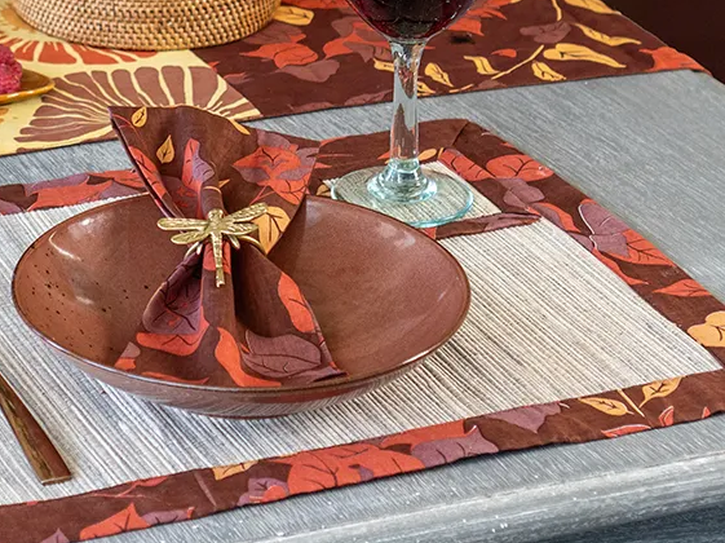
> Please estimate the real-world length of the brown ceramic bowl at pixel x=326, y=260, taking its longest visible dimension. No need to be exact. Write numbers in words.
Twenty centimetres.
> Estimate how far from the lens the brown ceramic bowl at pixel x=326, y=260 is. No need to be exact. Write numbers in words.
One hundred twenty centimetres.
